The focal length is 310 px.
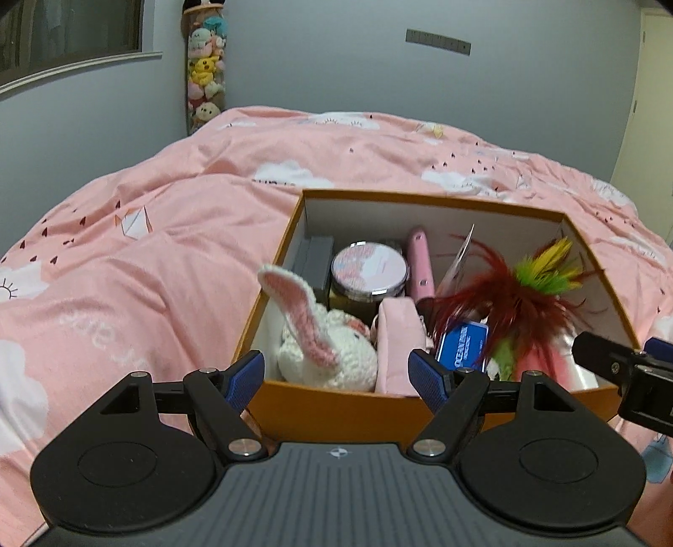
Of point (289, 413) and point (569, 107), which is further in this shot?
point (569, 107)

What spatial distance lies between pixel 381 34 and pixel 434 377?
214.1 cm

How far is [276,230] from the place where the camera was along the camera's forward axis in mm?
375

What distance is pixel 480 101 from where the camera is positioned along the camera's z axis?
5.540ft

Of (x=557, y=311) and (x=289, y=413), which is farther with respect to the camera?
(x=557, y=311)

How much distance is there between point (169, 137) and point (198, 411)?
215.6 centimetres

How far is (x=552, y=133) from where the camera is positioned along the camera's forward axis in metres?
1.701

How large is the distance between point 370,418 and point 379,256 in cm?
16.4

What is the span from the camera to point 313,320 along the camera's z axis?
183 millimetres

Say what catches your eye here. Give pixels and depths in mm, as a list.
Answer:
- pink case [419, 265]: 278 mm
- white knitted rabbit [327, 349]: 181 mm
- feather toy [525, 290]: 248 mm
- round tin [369, 267]: 287 mm
- open orange box [336, 403]: 163 mm
- grey block [317, 262]: 290 mm

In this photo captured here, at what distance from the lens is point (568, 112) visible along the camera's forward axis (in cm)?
157.2

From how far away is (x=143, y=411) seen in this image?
68mm

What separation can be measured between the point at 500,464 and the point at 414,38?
2.198m

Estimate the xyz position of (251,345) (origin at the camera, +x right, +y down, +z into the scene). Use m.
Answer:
(-0.056, 0.041, 0.195)

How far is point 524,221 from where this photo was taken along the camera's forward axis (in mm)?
294

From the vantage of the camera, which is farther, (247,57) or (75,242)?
(247,57)

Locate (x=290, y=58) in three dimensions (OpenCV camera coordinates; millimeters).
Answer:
(-310, -1451, 1653)

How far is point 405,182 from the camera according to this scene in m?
0.541
